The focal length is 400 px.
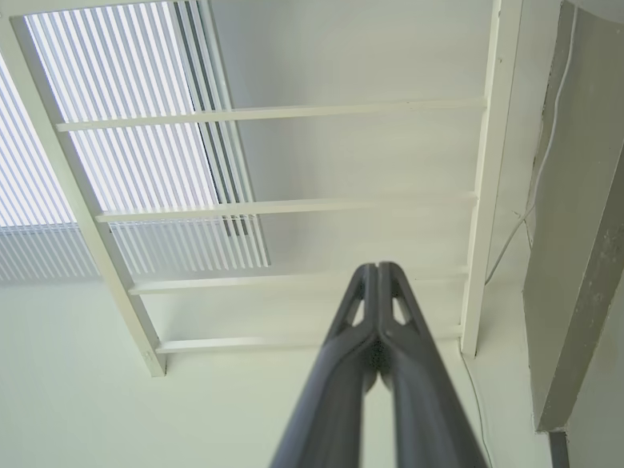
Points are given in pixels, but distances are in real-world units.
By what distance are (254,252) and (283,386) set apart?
0.358 metres

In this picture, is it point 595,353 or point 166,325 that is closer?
point 595,353

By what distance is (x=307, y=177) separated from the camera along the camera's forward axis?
1.030 m

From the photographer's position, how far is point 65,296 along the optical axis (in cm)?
120.0

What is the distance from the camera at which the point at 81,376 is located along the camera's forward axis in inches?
43.90

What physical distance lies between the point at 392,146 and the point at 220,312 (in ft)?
2.073

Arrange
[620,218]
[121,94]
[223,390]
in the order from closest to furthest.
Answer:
[620,218], [121,94], [223,390]

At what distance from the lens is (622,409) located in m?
0.658

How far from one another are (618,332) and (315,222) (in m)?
0.744

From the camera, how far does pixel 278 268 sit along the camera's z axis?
110.6cm

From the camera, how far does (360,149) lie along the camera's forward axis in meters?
0.977

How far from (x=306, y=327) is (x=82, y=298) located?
0.654m

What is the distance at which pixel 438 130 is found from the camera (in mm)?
924

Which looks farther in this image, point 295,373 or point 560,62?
point 295,373

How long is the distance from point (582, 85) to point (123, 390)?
127.7 cm

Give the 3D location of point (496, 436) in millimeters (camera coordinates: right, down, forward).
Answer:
(463, 512, 916)

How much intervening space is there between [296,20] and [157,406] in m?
0.995

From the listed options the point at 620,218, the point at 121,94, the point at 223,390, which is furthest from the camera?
the point at 223,390

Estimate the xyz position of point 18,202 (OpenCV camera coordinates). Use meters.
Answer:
(-0.792, -0.084, 1.156)

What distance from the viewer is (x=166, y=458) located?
1.013 meters

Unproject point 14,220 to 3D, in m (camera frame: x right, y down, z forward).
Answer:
(-0.822, -0.037, 1.187)

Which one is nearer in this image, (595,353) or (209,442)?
(595,353)

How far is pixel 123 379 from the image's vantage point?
109.5 centimetres
